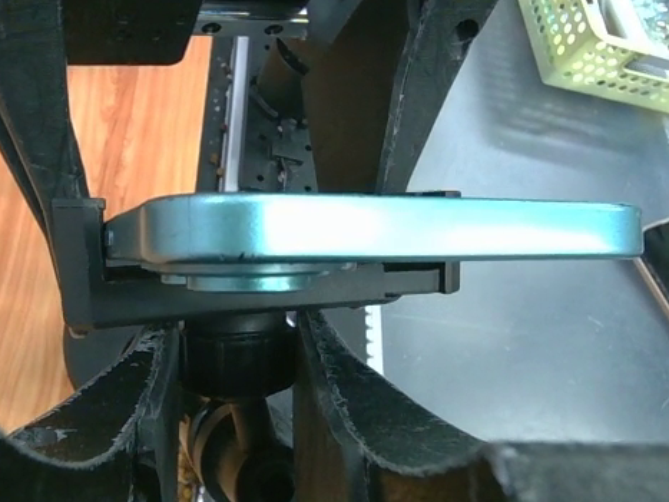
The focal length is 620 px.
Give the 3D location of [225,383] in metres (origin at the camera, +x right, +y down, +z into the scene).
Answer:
(-0.023, 0.027, 0.127)

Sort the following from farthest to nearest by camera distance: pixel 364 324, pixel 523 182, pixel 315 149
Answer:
pixel 523 182
pixel 364 324
pixel 315 149

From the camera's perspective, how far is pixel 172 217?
3.13 inches

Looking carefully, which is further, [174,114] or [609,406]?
[609,406]

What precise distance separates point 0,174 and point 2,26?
34.5 cm

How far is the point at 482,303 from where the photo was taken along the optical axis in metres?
0.535

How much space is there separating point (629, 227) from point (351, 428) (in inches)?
2.20

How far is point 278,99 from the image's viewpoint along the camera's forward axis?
50.5 cm

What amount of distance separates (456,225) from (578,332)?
0.521 meters

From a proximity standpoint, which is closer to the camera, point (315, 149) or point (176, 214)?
point (176, 214)

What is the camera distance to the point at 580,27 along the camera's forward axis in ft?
2.182

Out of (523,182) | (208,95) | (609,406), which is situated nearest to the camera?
(208,95)

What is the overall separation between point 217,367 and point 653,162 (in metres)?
0.716

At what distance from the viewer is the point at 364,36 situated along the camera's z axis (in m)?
0.159

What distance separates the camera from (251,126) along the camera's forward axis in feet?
1.655

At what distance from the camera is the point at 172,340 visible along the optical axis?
4.52 inches

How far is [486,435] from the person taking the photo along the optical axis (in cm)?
48.2

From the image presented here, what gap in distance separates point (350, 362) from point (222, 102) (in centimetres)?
44.5

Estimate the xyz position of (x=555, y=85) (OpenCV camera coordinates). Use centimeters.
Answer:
(23.8, -18.2, 71.1)

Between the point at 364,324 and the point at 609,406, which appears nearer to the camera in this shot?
the point at 364,324

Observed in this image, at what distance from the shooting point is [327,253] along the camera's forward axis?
0.081m

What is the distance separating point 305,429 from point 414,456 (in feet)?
0.140

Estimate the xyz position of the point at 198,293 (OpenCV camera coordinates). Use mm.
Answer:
(-27, 8, 119)
